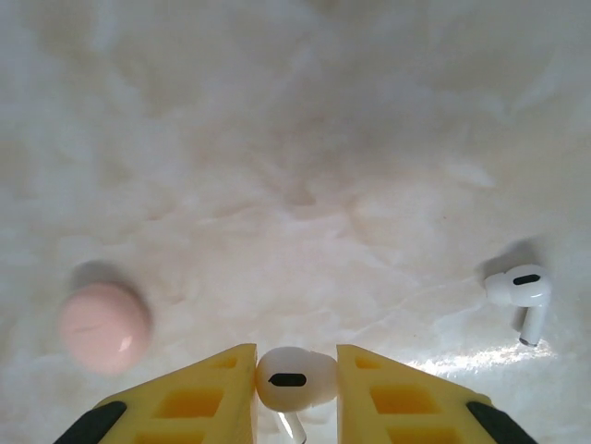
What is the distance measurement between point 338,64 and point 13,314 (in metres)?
0.243

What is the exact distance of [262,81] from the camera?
15.3 cm

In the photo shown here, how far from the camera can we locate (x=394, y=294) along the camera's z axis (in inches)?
6.18

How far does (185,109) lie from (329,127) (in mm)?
67

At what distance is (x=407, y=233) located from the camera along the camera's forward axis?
150mm

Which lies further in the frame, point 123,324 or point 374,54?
point 123,324

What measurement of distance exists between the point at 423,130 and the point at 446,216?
0.115ft

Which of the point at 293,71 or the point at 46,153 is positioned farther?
the point at 46,153

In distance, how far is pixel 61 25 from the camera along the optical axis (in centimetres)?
17.3

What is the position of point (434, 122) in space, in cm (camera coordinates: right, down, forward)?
(5.3, -4.0, 13.8)

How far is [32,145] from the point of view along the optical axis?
19.3 cm

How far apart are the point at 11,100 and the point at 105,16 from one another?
74 millimetres

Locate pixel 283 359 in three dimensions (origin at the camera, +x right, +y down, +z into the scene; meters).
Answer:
(-0.003, 0.032, 0.088)

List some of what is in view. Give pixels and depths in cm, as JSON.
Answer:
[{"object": "counter", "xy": [277, 139], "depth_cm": 15.6}, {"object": "pink case", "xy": [104, 326], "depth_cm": 18.2}, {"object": "white earbud", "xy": [309, 384], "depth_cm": 8.5}]

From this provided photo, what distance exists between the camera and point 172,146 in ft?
0.560

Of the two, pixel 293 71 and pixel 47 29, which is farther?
pixel 47 29

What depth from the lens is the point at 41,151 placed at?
192mm

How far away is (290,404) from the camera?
0.085 meters
